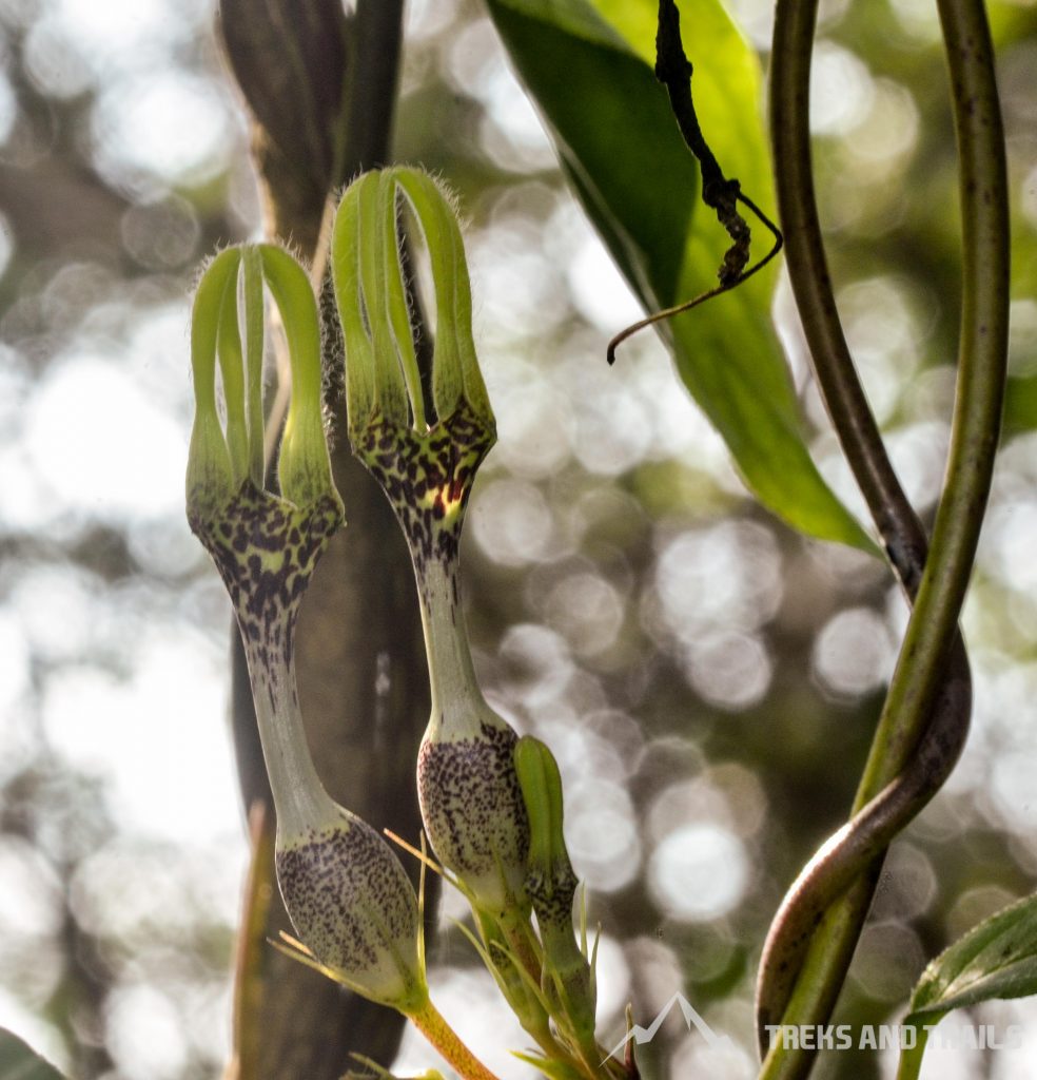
Operator: How far is the speckled flower tube at (268, 601) from me, looking through this camera? (Unit: cm) Roughly is fine. Digits only.
Robot: 10
Operator: Determine the length of the speckled flower tube at (268, 601). (Unit: cm) Roughly is fine. Digits only.
Robot: 4
